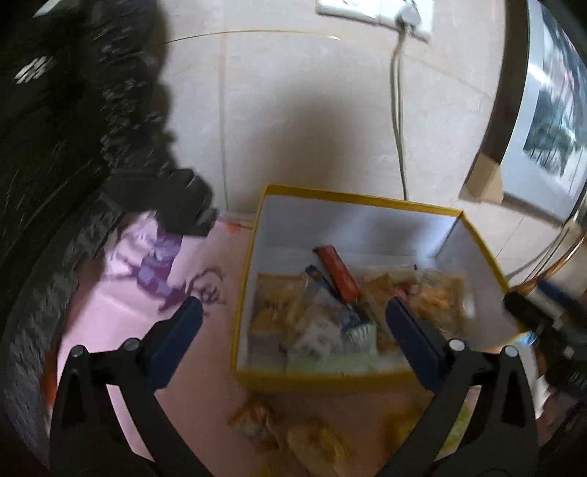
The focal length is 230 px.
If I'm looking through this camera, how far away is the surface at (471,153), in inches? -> 12.2 in
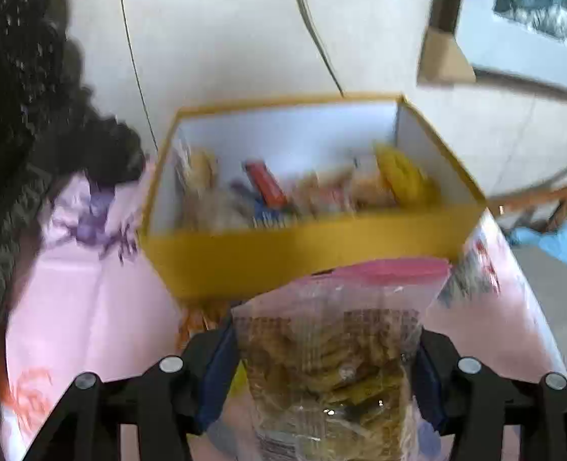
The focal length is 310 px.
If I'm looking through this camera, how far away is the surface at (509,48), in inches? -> 14.4 in
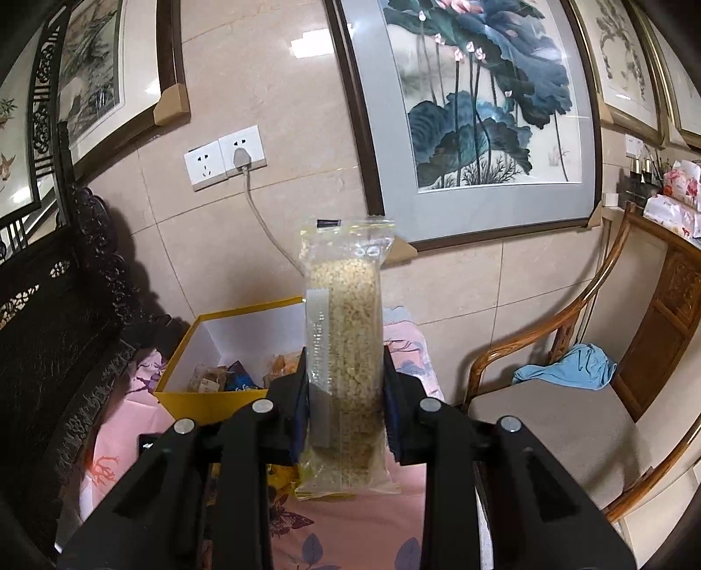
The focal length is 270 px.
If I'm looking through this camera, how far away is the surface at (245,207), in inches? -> 19.8 in
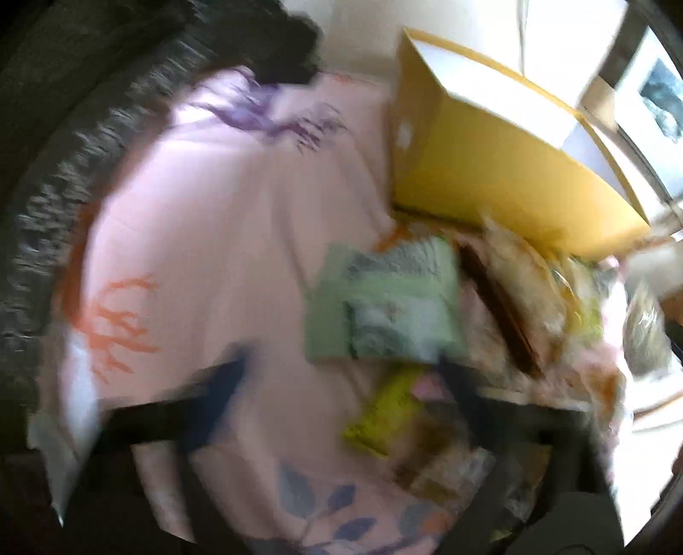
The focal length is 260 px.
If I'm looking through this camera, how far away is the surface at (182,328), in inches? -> 6.2 in
